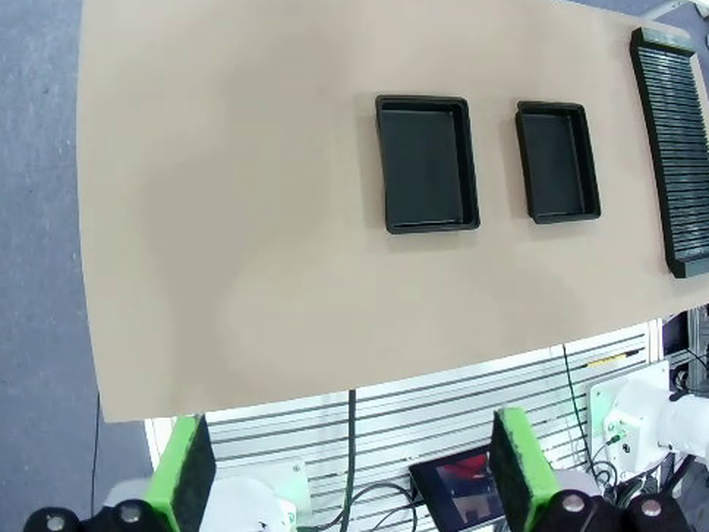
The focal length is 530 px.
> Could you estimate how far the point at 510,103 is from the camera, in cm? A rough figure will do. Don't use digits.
Seventy-eight centimetres.
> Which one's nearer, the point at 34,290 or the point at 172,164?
The point at 172,164.
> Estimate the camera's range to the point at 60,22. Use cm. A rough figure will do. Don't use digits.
One hundred thirty-four centimetres.
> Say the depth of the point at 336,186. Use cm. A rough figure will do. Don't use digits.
Sixty-nine centimetres.
